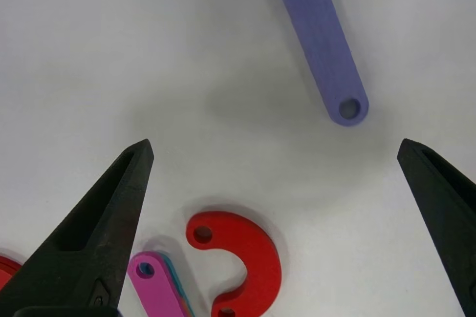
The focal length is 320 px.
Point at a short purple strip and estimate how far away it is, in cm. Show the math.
Position in the image: (326, 58)
Edges: (305, 62), (348, 45)
Size in the image = √((348 − 305)² + (62 − 45)²) = 46 px
Real size ≈ 1.9 cm
Depth = focal length × real size ÷ size in the image = 320 × 1.9 ÷ 46 = 13.2 cm
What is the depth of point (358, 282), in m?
0.173
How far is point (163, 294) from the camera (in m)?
0.167
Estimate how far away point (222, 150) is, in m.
0.157
